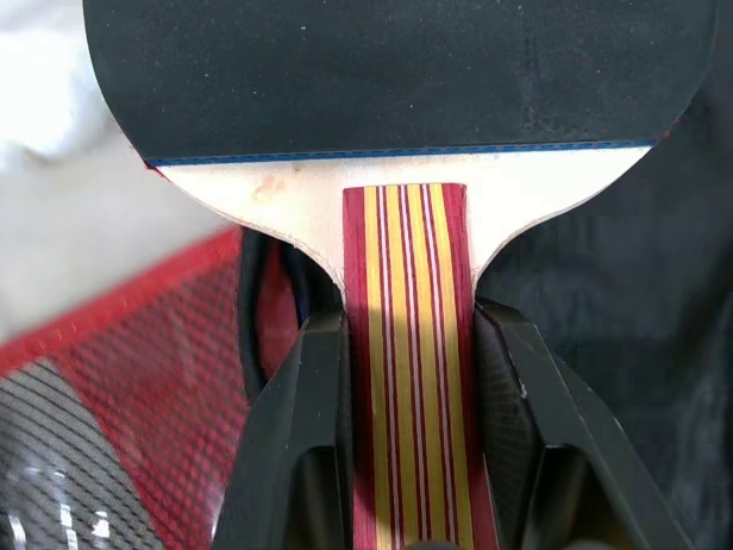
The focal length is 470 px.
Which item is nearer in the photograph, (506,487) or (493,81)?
(506,487)

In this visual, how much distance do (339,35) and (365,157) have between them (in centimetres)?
2.8

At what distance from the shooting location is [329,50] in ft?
0.333

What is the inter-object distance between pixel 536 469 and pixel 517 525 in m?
0.013

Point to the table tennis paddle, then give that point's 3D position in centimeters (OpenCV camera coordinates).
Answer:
(396, 70), at (0.7, -4.4, 10.2)

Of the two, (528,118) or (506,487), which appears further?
(528,118)

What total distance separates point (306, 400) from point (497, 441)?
0.033 m

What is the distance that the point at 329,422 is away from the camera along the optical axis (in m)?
0.063

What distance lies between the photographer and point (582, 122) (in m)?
0.104

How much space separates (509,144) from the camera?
0.102 metres

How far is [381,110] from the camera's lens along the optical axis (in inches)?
3.97

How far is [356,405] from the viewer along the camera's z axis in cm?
8.5

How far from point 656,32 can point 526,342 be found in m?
0.084

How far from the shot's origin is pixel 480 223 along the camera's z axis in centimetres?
9.9

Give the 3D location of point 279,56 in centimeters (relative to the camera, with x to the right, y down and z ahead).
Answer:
(-1.9, -4.8, 10.1)

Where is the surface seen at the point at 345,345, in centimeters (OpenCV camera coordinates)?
(-0.4, 1.2, 8.1)

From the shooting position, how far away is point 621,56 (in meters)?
0.105
